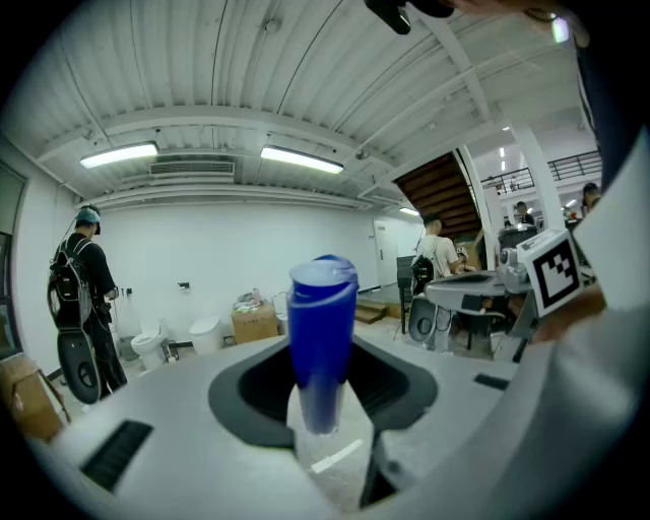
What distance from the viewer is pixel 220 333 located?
201.3 cm

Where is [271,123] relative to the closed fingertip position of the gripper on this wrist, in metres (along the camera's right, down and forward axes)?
(-0.545, -1.499, 1.137)

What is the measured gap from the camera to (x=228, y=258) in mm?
2405

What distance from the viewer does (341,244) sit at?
3.64 m

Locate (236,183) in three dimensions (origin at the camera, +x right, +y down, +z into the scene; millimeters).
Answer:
(-1665, -1490, 2538)

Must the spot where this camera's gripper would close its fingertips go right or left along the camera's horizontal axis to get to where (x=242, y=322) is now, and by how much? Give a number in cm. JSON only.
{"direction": "left", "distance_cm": 102.1}

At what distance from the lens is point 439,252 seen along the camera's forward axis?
121.8cm

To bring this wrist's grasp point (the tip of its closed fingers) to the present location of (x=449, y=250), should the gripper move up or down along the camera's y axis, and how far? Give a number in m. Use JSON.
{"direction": "up", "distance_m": 0.148}

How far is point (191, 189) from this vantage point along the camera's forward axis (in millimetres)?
1758

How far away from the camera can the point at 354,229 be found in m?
3.91

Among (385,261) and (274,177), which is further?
(385,261)

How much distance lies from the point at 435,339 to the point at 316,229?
112.74 inches

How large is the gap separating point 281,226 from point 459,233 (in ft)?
15.68

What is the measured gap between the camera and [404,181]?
2786 mm

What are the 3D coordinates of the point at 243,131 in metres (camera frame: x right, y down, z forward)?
(-0.973, -1.584, 1.420)

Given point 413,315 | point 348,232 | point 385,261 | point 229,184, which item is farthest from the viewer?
point 385,261

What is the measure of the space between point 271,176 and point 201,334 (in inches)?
108.51

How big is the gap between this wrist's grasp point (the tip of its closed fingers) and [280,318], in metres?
2.46

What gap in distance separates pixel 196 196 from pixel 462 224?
5987 mm

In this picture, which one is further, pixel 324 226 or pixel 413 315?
pixel 324 226

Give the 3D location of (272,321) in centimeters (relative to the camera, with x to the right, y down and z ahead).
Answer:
(-66.7, 81.4, 191.1)

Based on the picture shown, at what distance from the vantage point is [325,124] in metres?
1.55

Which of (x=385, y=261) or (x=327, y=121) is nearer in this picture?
(x=327, y=121)

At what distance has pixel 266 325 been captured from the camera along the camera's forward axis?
6.125 ft

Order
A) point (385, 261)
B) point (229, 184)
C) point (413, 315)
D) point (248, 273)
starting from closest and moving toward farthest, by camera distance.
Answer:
point (413, 315)
point (229, 184)
point (248, 273)
point (385, 261)

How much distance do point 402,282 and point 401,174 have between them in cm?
200.5

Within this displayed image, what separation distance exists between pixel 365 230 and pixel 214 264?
3.62 metres
